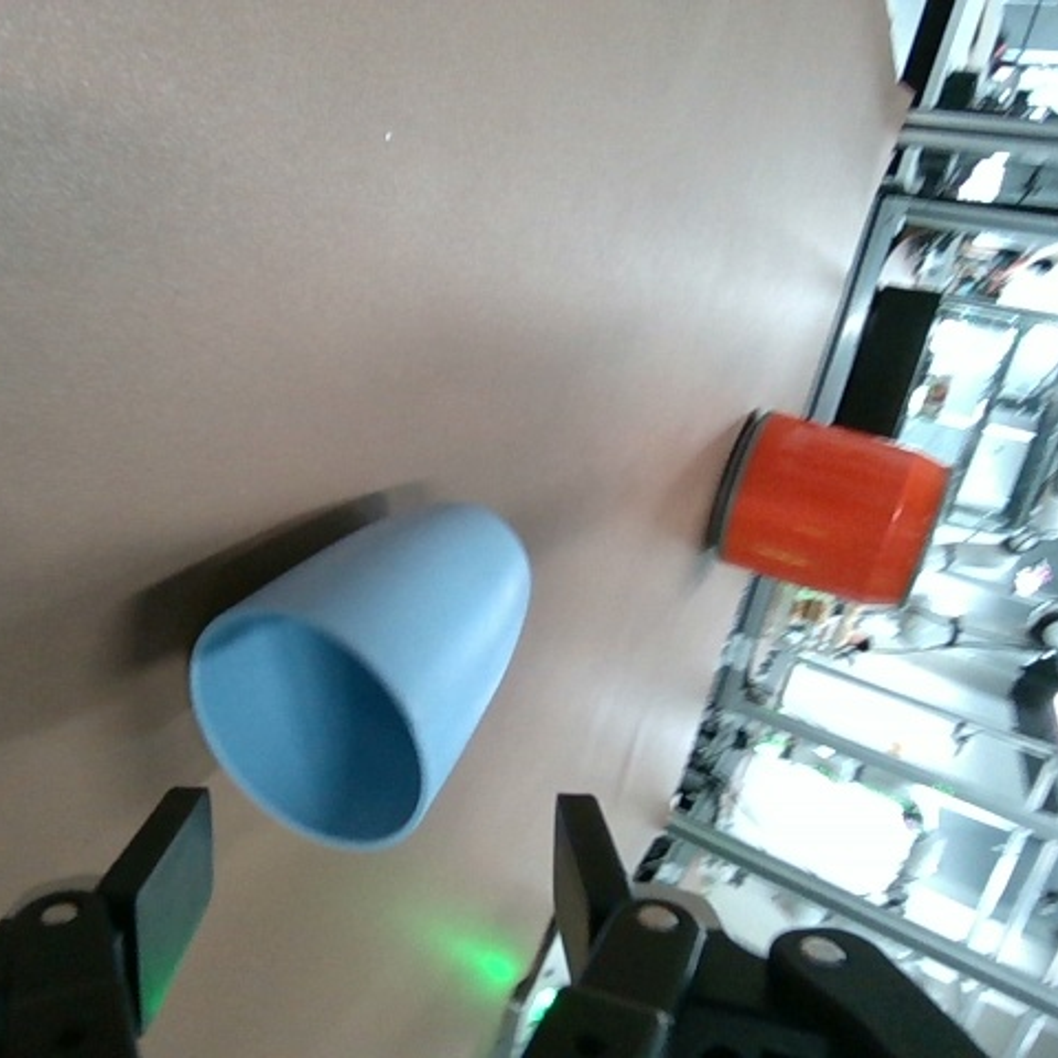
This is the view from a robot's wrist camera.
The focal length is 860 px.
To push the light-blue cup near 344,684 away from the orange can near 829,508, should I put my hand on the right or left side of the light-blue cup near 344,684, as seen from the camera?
Right
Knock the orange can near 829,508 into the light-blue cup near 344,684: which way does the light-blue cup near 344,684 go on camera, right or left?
Left
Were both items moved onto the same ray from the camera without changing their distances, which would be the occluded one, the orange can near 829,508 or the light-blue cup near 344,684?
The orange can
